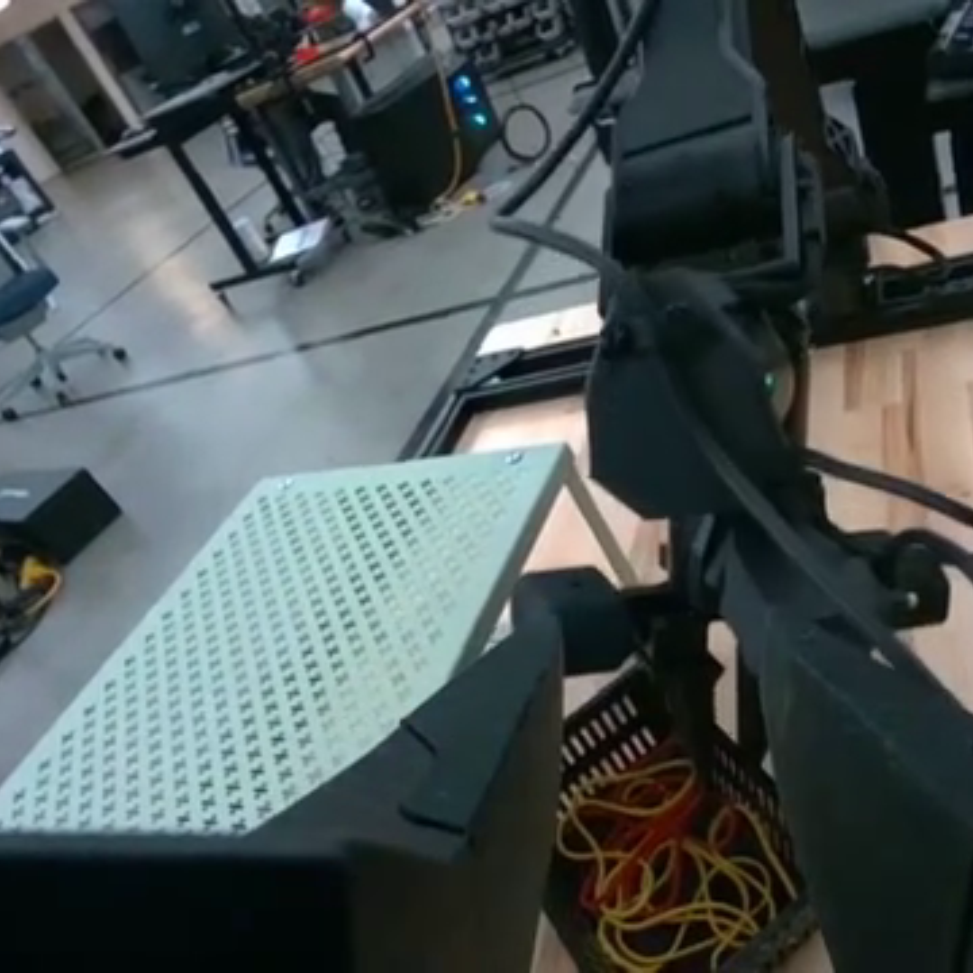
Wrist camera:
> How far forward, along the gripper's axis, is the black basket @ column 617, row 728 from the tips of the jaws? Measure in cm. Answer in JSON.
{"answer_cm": 31.8}
